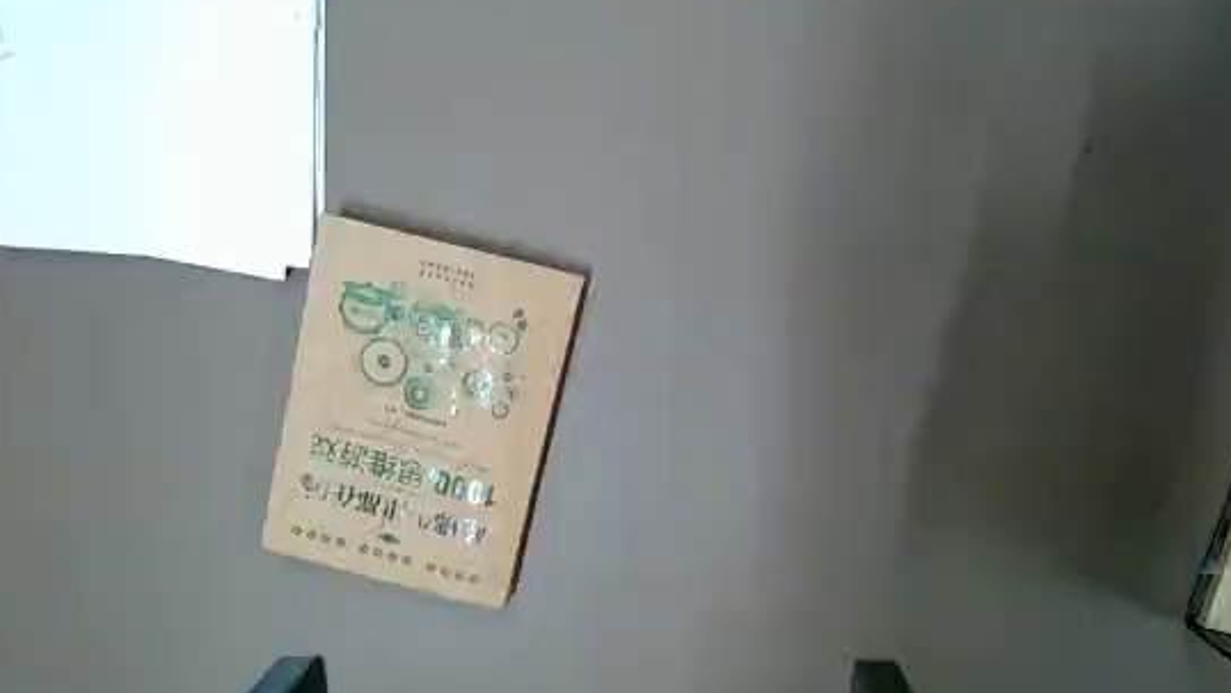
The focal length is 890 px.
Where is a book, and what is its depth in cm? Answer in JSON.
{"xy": [433, 344], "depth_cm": 57.0}
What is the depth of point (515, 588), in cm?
60.7
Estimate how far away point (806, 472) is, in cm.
58.8
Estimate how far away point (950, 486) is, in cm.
58.6
